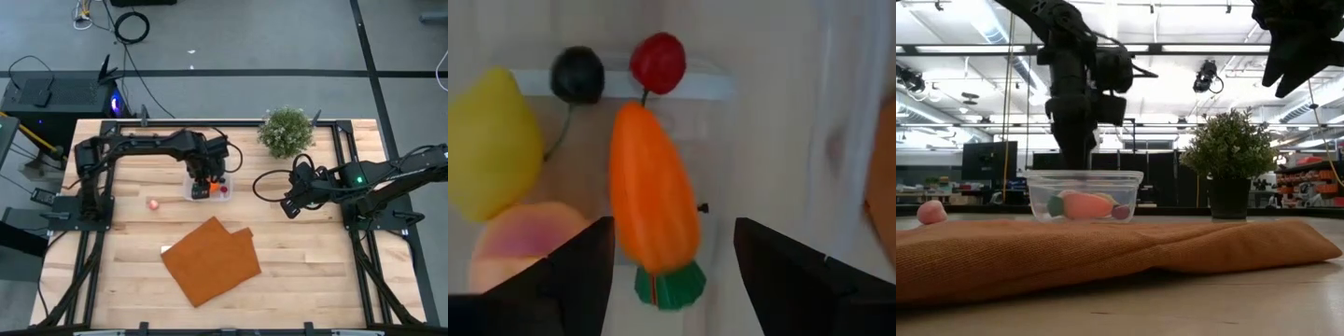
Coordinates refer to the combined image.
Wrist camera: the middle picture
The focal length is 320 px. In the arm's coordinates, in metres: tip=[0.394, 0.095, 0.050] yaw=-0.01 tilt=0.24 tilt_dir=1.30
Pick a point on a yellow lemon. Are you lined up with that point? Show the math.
Yellow lemon: pixel (483, 143)
Spot straight below the gripper: (671, 227)
Error right in the image ≈ -0.067 m
Error up in the image ≈ 0.032 m
Image right, in the arm's axes = (cos(yaw), sin(yaw)) = (cos(-0.01), sin(-0.01)) = (1.000, -0.010)
Image up, in the arm's axes = (-sin(yaw), cos(yaw)) = (0.010, 1.000)
Move = error right × image right + error up × image up = -0.067 × (1.000, -0.010) + 0.032 × (0.010, 1.000) = (-0.067, 0.033) m
Goal = tip + move = (0.394, 0.095) + (-0.067, 0.033) = (0.327, 0.128) m
Length of the move = √((-0.067)² + 0.033²) = 0.075 m
Lined up (within 0.02 m)? 0.075 ≥ 0.02, so no
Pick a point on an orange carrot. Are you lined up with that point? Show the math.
Orange carrot: pixel (650, 182)
Spot straight below the gripper: (671, 227)
Error right in the image ≈ -0.008 m
Error up in the image ≈ 0.018 m
Image right, in the arm's axes = (cos(yaw), sin(yaw)) = (cos(-0.01), sin(-0.01)) = (1.000, -0.010)
Image up, in the arm's axes = (-sin(yaw), cos(yaw)) = (0.010, 1.000)
Move = error right × image right + error up × image up = -0.008 × (1.000, -0.010) + 0.018 × (0.010, 1.000) = (-0.008, 0.018) m
Goal = tip + move = (0.394, 0.095) + (-0.008, 0.018) = (0.386, 0.113) m
Length of the move = √((-0.008)² + 0.018²) = 0.01970 m
Lined up (within 0.02 m)? 0.01970 < 0.02, so yes
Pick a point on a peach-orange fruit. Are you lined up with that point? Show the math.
Peach-orange fruit: pixel (522, 241)
Spot straight below the gripper: (671, 227)
Error right in the image ≈ -0.056 m
Error up in the image ≈ -0.005 m
Image right, in the arm's axes = (cos(yaw), sin(yaw)) = (cos(-0.01), sin(-0.01)) = (1.000, -0.010)
Image up, in the arm's axes = (-sin(yaw), cos(yaw)) = (0.010, 1.000)
Move = error right × image right + error up × image up = -0.056 × (1.000, -0.010) + (-0.005) × (0.010, 1.000) = (-0.056, -0.004) m
Goal = tip + move = (0.394, 0.095) + (-0.056, -0.004) = (0.338, 0.091) m
Length of the move = √((-0.056)² + (-0.004)²) = 0.056 m
Lined up (within 0.02 m)? 0.056 ≥ 0.02, so no
